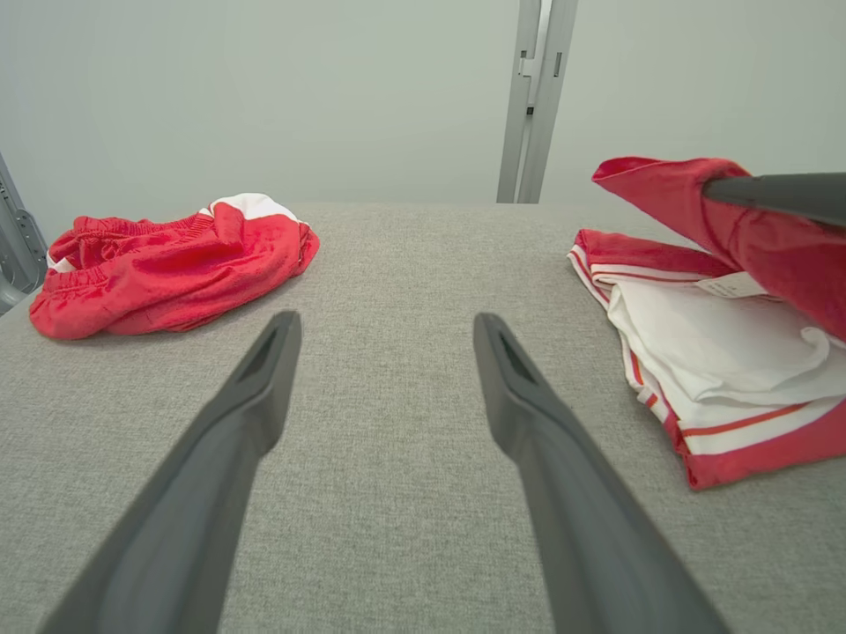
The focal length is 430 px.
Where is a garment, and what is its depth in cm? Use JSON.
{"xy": [144, 276], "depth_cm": 28.9}
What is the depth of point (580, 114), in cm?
71.1
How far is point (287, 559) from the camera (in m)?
0.189
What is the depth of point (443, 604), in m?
0.175
